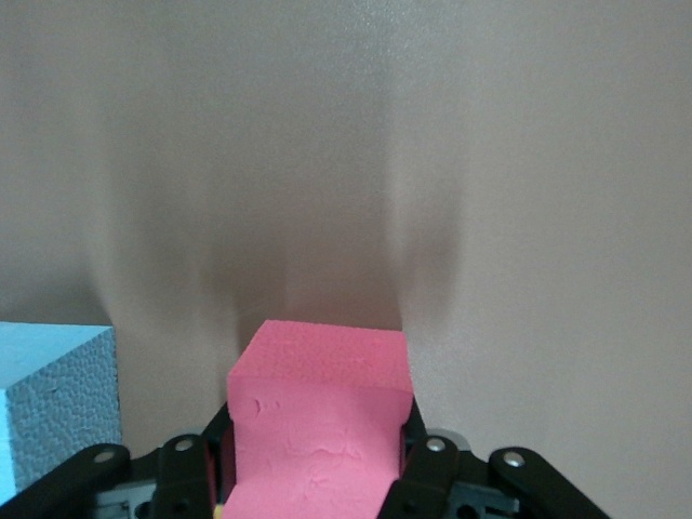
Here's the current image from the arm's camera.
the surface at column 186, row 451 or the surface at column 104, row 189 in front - the surface at column 186, row 451
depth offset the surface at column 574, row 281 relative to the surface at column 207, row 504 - 0.093 m
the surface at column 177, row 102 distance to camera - 0.165 m
